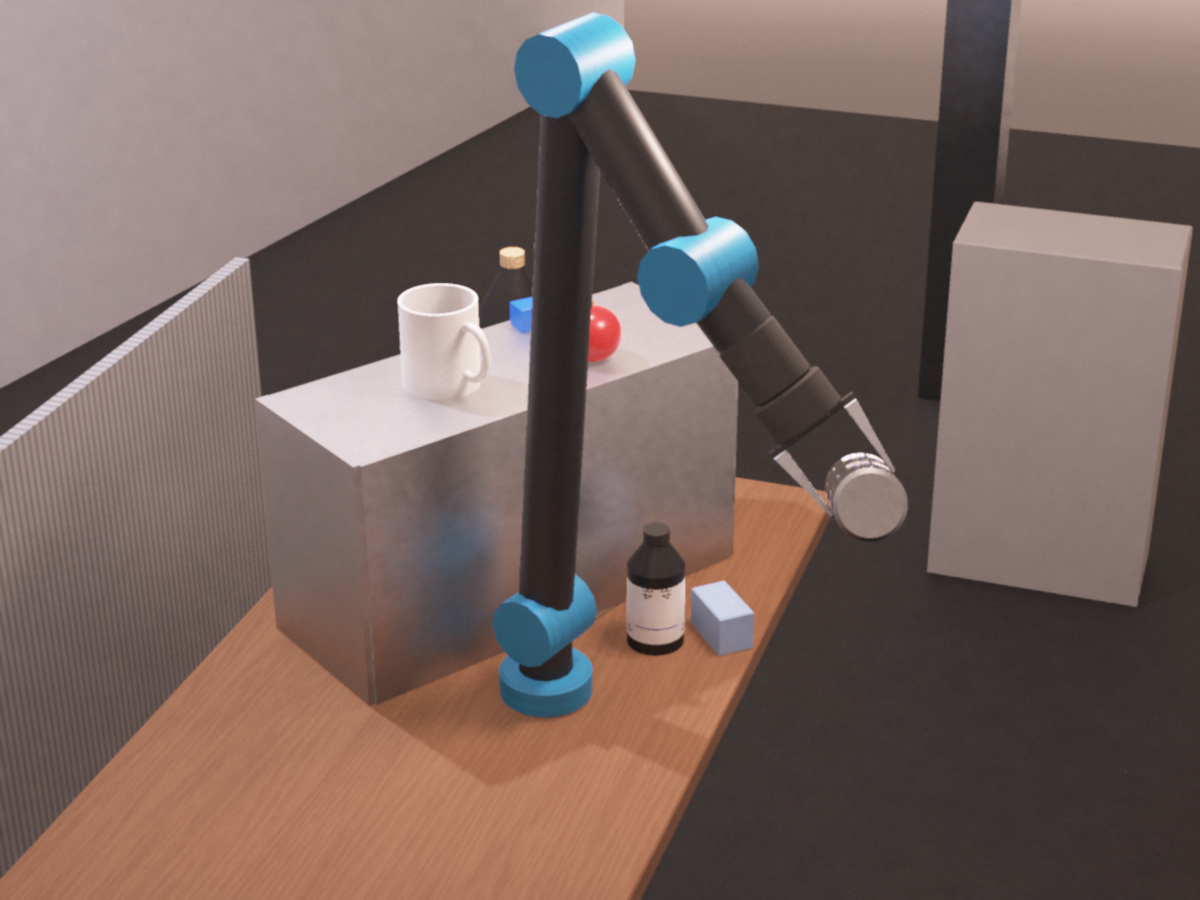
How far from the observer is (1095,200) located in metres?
6.21

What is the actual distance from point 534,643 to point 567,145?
550 millimetres

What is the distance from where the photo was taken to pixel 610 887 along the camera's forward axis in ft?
6.43

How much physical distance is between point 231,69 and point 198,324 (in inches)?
120.84

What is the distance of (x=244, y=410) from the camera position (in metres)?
2.85

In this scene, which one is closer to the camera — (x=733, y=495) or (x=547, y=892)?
(x=547, y=892)

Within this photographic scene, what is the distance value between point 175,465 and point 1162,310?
201.7cm

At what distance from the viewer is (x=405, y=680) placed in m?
2.24

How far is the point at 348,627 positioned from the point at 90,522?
0.47 metres

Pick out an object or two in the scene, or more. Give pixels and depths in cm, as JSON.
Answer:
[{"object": "can", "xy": [865, 497], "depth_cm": 182.8}, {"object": "bottle", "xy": [655, 594], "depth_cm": 227.6}]

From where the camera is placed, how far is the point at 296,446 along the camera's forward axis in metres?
2.18

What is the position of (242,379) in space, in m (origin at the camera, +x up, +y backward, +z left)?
(0.096, -2.830, 0.488)

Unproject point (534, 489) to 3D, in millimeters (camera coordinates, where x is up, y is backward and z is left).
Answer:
(-40, -2098, 66)

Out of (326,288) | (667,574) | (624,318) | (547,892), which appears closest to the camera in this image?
(547,892)

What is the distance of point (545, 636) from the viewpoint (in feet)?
7.07

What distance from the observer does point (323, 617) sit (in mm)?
2255

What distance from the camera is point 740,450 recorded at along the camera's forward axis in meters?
4.79

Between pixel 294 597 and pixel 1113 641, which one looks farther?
pixel 1113 641
